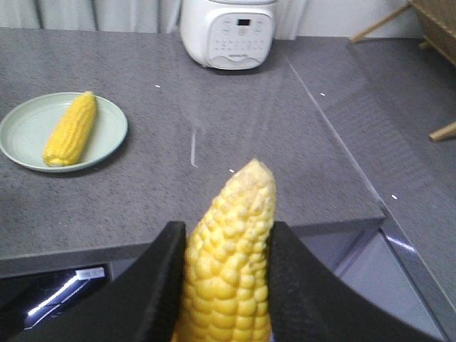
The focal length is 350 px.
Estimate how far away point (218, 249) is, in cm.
10.0
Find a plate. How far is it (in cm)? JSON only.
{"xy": [27, 127], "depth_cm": 61.2}
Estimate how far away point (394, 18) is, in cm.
108.5
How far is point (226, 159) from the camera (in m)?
0.640
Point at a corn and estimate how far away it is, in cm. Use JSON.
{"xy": [224, 301], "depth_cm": 9.4}
